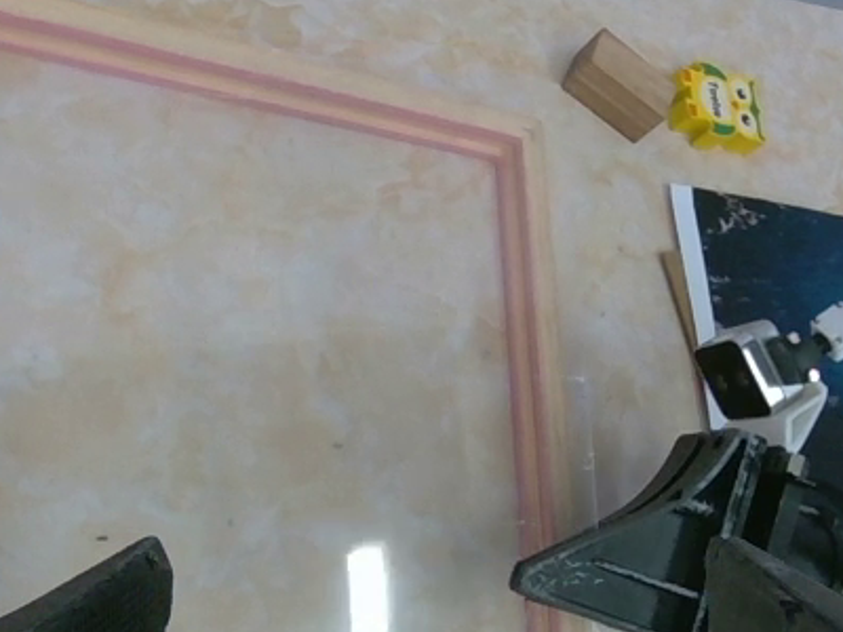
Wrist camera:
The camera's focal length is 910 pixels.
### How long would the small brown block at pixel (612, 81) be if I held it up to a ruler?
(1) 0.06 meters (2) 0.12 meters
(1)

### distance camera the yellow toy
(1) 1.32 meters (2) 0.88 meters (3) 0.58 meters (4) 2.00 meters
(3)

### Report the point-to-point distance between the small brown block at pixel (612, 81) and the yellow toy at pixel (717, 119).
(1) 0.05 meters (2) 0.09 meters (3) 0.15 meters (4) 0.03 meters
(2)

